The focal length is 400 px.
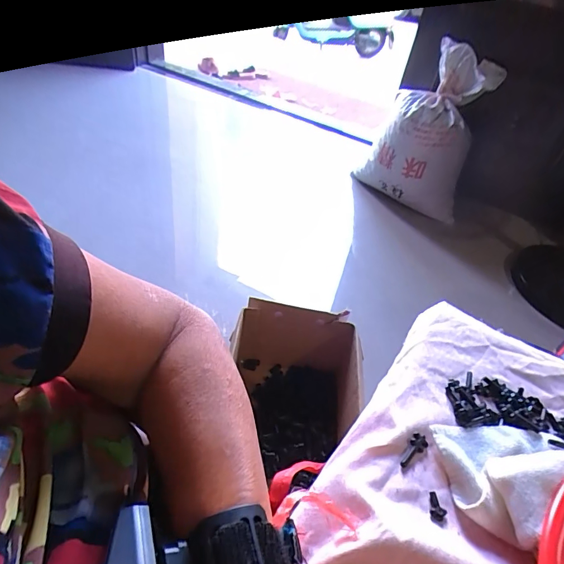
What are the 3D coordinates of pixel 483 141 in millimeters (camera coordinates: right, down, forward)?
(687, -480, 1368)

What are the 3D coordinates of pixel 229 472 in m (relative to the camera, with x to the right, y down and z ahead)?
(-0.028, 0.101, 0.214)

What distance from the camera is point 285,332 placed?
33.45 inches

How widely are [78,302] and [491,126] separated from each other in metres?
1.462

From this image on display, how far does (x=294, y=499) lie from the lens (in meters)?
0.246

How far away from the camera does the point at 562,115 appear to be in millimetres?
1271

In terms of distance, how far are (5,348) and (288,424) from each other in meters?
0.678

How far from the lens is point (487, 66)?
1152 mm

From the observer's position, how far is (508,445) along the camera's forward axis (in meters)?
0.294

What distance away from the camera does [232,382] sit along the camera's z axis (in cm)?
26.0

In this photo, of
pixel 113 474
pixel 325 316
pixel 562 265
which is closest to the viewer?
pixel 113 474

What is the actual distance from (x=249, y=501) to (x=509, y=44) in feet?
4.620

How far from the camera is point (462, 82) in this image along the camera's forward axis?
1238mm

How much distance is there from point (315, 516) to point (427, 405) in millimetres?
122

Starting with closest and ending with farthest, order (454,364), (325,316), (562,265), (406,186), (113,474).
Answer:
(113,474), (454,364), (325,316), (562,265), (406,186)

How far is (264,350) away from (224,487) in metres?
0.683

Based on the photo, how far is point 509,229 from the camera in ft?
4.959

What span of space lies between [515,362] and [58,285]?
36.6 centimetres

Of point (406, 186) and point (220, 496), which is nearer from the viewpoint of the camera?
point (220, 496)

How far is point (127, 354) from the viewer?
238 mm

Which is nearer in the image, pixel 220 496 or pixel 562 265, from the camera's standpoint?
pixel 220 496

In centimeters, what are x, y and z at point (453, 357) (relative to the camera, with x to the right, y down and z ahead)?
(15.3, 6.7, 35.9)

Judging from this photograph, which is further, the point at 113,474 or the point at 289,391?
the point at 289,391
